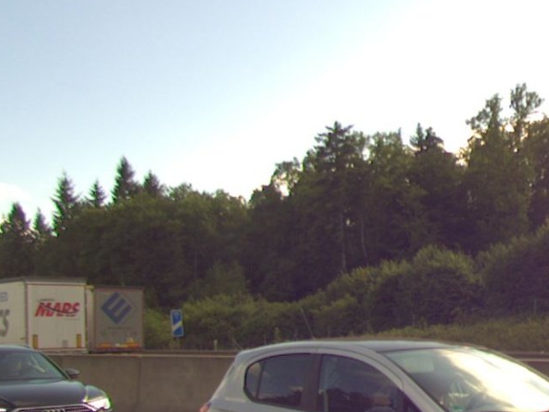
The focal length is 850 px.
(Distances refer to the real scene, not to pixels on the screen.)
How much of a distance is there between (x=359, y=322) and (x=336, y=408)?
53.3 meters

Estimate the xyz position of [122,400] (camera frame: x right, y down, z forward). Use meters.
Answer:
(-2.78, 3.61, 16.93)

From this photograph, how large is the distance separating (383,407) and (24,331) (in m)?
34.7

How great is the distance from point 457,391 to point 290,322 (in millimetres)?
57337

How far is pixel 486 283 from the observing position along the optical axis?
151 ft

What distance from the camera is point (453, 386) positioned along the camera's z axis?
6258 mm

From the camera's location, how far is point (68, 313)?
37193 mm

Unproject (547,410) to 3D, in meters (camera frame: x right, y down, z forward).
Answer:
(1.61, 1.17, 4.81)

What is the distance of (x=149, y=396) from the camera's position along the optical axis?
16.1 metres

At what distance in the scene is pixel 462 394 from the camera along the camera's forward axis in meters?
6.22

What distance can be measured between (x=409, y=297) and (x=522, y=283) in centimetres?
849

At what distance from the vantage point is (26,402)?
11045 mm

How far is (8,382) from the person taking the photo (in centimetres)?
1317

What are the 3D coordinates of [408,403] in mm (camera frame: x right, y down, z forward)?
(774, 1112, 4894)

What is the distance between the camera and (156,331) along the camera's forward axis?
43.7 metres

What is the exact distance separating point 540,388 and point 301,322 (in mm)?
57278

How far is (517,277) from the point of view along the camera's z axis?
44.7 meters

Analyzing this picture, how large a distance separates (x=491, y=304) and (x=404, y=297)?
7413 millimetres

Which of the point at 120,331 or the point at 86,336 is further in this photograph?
the point at 120,331
